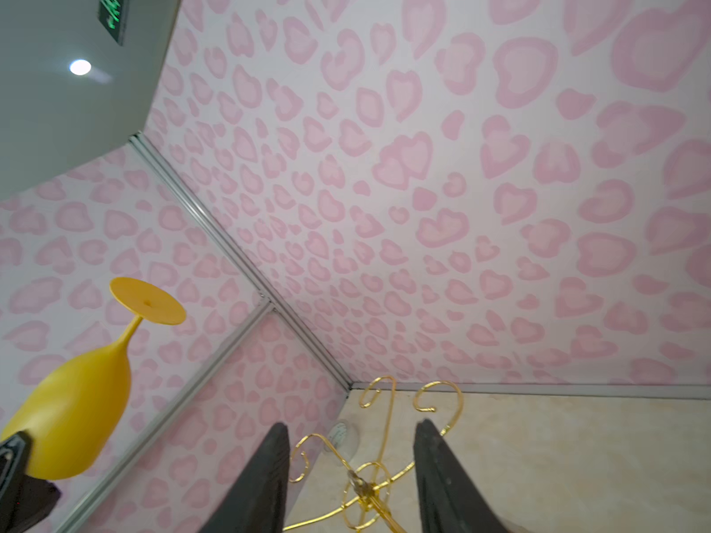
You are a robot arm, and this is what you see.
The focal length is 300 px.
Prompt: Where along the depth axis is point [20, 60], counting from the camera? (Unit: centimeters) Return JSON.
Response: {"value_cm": 155.0}

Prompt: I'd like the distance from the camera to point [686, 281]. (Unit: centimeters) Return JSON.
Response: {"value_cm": 40.4}

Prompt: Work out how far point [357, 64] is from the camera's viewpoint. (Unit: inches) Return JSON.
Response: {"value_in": 17.9}

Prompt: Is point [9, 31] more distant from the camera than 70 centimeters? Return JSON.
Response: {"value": true}

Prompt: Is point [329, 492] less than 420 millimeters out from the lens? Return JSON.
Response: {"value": false}

